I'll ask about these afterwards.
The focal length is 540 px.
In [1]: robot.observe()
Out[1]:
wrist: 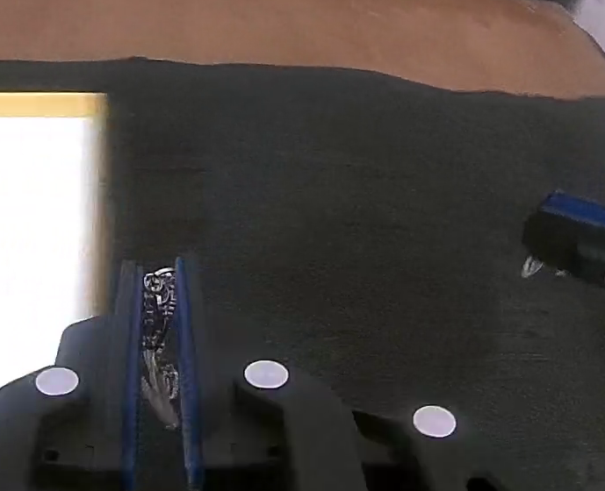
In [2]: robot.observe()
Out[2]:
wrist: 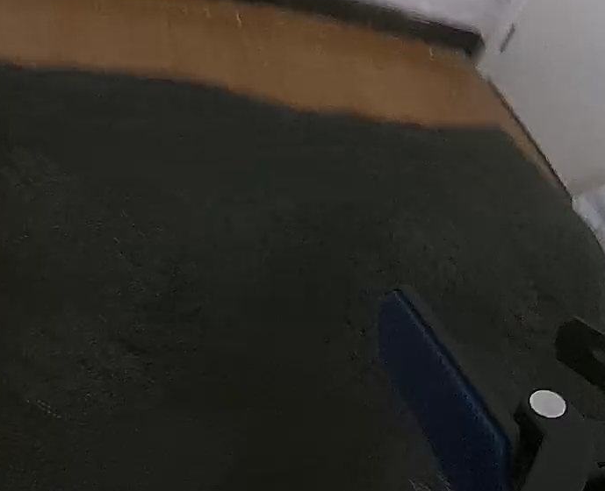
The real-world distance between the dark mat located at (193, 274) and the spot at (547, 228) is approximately 0.38 meters.
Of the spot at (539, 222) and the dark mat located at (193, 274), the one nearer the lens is the dark mat located at (193, 274).
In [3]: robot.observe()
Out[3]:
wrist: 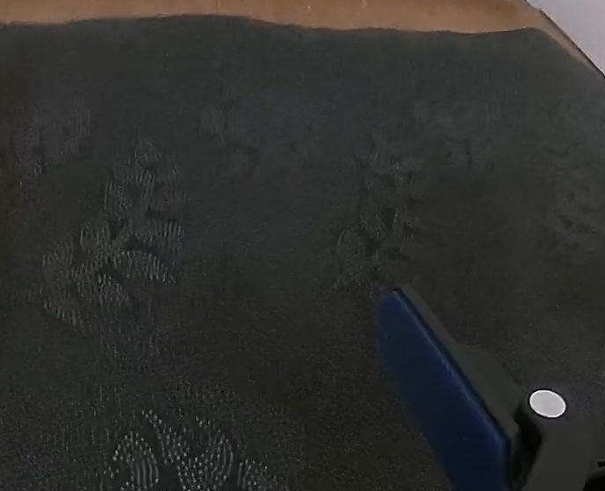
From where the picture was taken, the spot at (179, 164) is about 0.33 meters away.
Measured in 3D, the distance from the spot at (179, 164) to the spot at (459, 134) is 0.22 meters.
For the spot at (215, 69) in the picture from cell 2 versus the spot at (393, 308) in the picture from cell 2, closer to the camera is the spot at (393, 308) in the picture from cell 2.
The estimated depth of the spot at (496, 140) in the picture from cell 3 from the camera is 0.41 meters.
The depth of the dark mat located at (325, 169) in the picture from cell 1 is 0.41 meters.
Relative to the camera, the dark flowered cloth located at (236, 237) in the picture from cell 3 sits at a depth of 0.30 meters.
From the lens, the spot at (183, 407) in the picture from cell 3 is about 0.24 meters away.
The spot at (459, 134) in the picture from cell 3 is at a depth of 0.40 meters.
